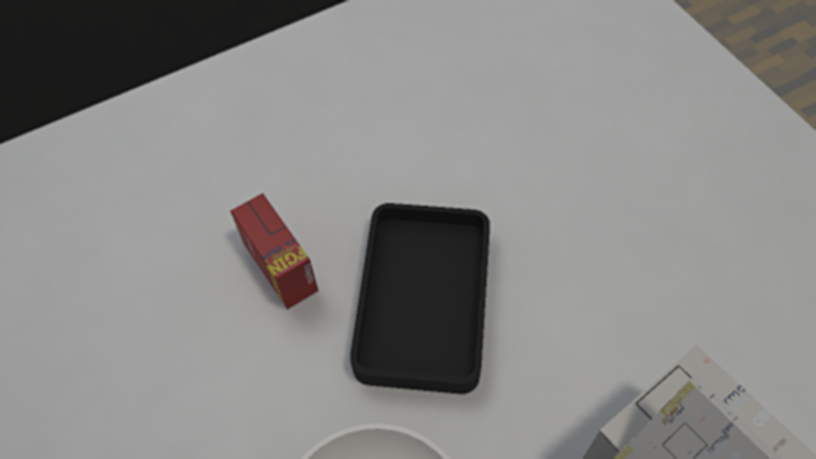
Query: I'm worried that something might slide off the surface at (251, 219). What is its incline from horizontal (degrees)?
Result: 0
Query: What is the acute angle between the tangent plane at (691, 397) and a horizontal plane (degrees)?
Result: 56
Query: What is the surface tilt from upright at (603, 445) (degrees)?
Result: 0
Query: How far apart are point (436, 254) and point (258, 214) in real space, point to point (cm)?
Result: 13
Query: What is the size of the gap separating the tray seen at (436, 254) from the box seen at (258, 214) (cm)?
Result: 3
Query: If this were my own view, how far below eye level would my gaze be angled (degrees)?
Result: 59
